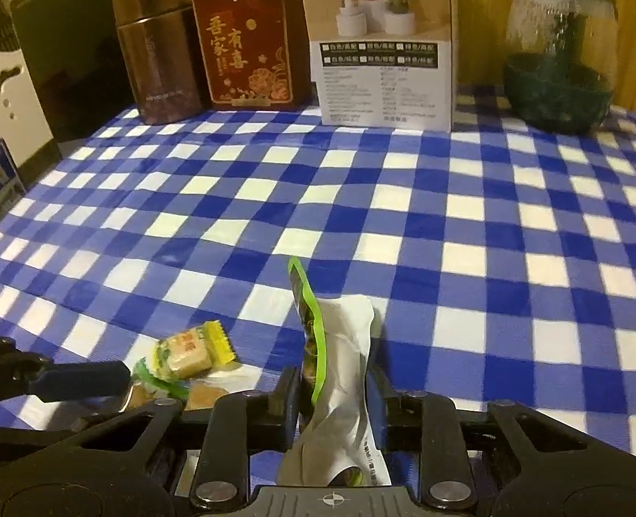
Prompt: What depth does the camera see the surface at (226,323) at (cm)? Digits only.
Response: 22.1

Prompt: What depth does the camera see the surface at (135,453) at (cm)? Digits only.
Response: 6.2

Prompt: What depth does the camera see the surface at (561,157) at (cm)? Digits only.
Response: 31.3

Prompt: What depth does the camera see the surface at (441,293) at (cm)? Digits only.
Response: 21.7

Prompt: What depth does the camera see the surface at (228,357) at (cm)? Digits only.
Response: 19.8

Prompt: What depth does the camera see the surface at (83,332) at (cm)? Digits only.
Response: 22.2

